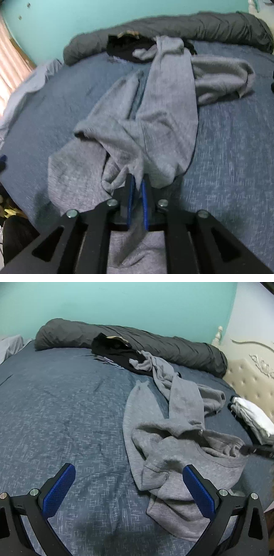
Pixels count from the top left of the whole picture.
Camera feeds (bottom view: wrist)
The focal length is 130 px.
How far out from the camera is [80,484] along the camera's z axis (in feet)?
0.750

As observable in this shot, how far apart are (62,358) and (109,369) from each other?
0.332 m

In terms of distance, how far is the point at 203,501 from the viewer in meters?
0.067

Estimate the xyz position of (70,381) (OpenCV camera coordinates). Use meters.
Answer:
(-0.276, -0.163, 0.481)

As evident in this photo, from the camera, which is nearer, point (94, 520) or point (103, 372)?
point (94, 520)

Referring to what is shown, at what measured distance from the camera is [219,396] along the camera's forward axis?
0.539 m

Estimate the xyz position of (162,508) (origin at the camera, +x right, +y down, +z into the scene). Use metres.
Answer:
(0.055, 0.178, 0.214)

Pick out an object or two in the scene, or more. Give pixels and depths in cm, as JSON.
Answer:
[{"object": "blue bed", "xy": [44, 408], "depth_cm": 34.0}]

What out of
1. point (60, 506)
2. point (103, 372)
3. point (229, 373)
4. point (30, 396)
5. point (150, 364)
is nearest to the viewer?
point (60, 506)

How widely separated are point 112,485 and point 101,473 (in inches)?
1.39

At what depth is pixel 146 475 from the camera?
0.758 ft

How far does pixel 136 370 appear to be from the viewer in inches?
26.91

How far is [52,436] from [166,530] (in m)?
0.355

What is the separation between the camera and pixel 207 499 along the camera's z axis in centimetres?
6.3

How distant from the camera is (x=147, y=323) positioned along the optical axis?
983 mm

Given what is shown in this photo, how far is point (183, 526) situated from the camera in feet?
0.586

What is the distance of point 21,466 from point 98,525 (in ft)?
0.721

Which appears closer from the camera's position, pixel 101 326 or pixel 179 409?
pixel 179 409
